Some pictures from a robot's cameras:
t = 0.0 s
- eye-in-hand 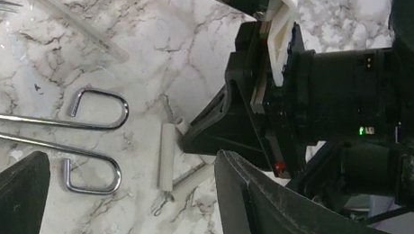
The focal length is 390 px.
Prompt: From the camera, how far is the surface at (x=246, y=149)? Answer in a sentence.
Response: Its depth is about 293 mm.

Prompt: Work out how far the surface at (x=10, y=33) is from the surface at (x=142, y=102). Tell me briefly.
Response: Best guess: 113 mm.

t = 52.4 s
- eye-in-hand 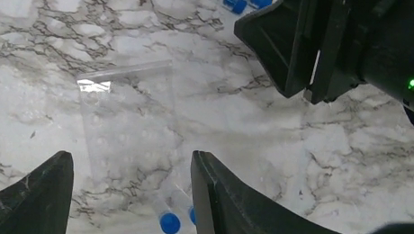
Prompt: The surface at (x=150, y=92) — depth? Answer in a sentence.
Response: It's roughly 332 mm from the lens.

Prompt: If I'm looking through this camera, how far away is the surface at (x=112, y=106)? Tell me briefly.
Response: Roughly 324 mm.

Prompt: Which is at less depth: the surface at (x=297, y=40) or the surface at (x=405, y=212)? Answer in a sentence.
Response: The nearer one is the surface at (x=297, y=40).

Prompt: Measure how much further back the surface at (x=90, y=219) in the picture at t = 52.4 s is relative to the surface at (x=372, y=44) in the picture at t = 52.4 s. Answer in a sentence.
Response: The gap is 109 mm.

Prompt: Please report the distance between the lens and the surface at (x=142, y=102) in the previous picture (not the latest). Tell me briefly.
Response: 311 mm, roughly.

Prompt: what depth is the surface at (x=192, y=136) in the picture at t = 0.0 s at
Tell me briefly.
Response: 316 mm, roughly.

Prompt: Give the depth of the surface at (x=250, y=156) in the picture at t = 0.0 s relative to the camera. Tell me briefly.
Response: Maybe 299 mm.

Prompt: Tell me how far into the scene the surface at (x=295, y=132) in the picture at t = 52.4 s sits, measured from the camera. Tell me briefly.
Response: 366 mm from the camera.

